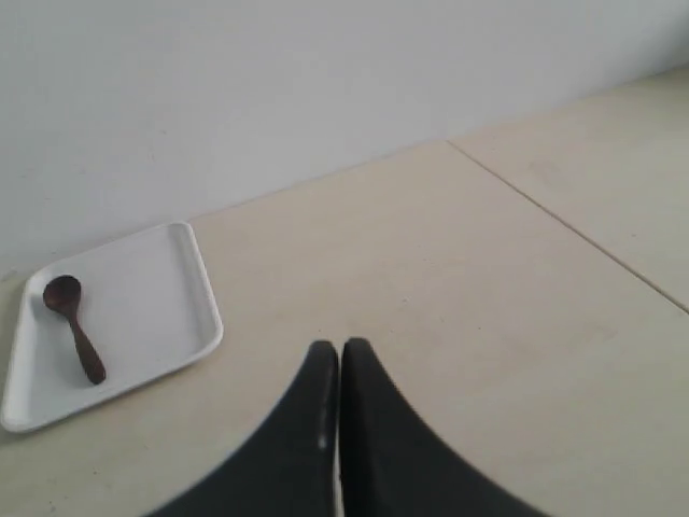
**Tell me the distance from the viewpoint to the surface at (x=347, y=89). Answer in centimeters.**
66.3 cm.

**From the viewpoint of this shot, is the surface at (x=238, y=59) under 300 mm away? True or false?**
False.

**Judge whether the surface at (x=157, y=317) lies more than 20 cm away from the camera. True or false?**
True.

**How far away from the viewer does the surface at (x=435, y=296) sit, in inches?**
19.5 in.

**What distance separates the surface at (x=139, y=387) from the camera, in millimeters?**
467 mm.

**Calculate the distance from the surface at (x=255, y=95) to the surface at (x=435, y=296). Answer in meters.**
0.322 m.

